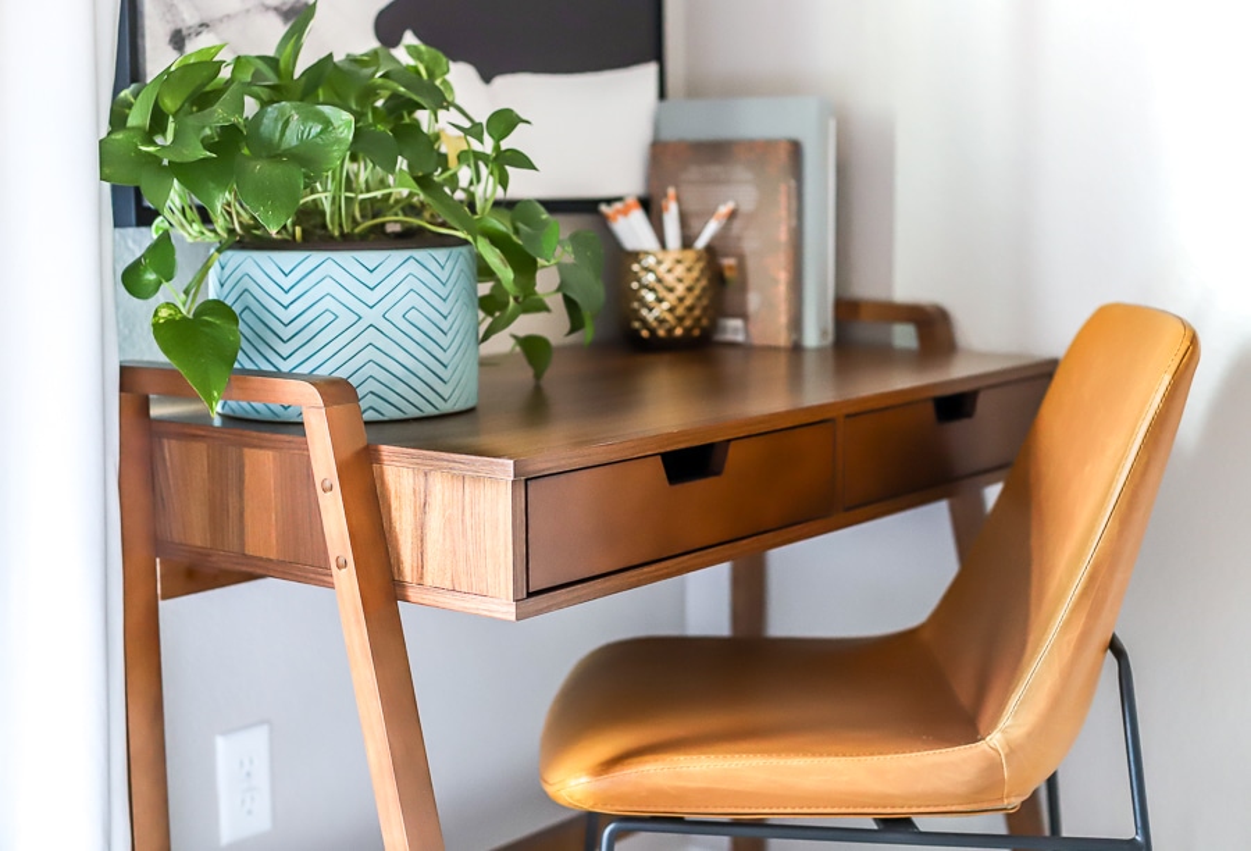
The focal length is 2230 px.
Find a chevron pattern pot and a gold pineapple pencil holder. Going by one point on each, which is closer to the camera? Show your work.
Chevron pattern pot: pixel (357, 324), depth ≈ 188.8 cm
Gold pineapple pencil holder: pixel (669, 296), depth ≈ 241.8 cm
Compare the depths: 188.8 < 241.8
Closer to the camera: chevron pattern pot
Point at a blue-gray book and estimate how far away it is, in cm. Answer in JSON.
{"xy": [812, 180], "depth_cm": 241.4}
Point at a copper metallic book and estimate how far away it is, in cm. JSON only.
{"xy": [745, 231], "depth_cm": 244.7}
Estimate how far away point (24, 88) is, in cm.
180.0
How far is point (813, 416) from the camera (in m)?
2.021
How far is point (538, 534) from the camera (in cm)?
177.5
